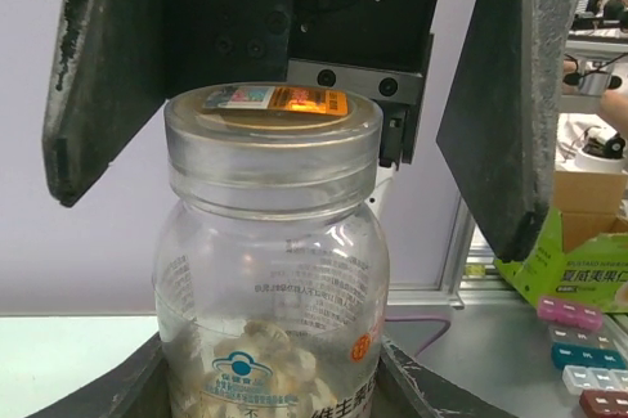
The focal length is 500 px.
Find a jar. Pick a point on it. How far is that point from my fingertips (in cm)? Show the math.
Where the fingertips would meet: pixel (273, 323), depth ≈ 14.9 cm
Jar: pixel (270, 279), depth ≈ 9.3 cm
Forward = object depth − fingertip depth = 9.3 − 14.9 = -5.6 cm
Right of the fingertips ≈ 0.0 cm
Down from the fingertips ≈ -1.5 cm
Total distance = √(forward² + right² + down²) = √((-5.6)² + 0.0² + (-1.5)²) = 5.8 cm
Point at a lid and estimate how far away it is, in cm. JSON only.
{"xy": [259, 151], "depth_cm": 8.3}
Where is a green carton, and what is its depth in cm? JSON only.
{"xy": [597, 259], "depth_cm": 74.1}
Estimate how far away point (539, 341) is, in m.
0.757
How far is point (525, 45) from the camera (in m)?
0.098
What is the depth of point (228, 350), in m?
0.099
